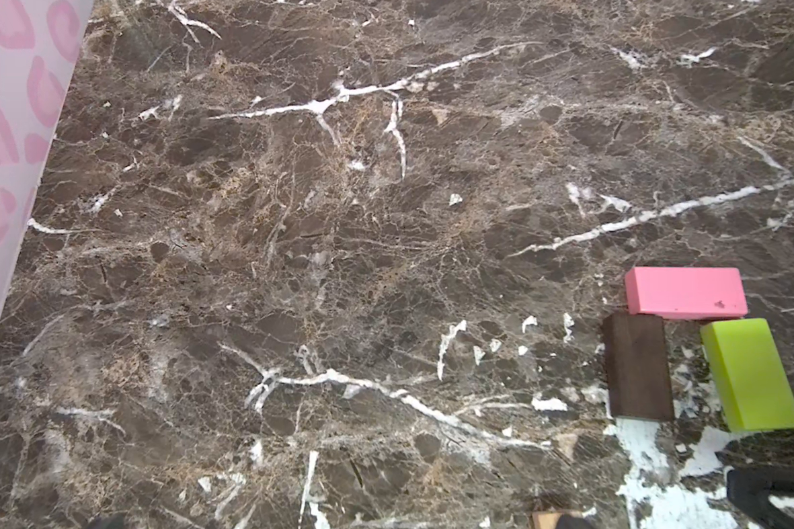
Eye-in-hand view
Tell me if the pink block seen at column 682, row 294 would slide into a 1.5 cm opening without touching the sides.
No.
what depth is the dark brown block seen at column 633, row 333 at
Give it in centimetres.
It's roughly 28.1 cm from the lens.
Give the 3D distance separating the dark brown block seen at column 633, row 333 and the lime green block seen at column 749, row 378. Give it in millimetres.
Just about 64 mm.
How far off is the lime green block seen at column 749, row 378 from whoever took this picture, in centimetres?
The depth is 26.3 cm.
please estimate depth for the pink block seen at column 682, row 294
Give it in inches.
Close to 11.2 in.
